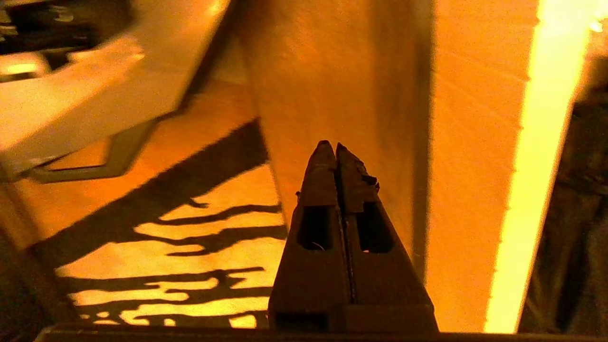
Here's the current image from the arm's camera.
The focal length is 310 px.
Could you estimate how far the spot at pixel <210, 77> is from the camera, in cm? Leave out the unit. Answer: 54.7
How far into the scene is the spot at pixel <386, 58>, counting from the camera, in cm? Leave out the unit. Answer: 51.4
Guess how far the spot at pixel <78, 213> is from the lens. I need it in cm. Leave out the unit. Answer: 69.2
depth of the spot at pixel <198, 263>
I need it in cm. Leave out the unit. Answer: 72.6
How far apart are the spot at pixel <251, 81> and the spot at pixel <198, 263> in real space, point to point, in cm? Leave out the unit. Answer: 44.5
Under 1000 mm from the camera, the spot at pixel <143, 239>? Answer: Yes
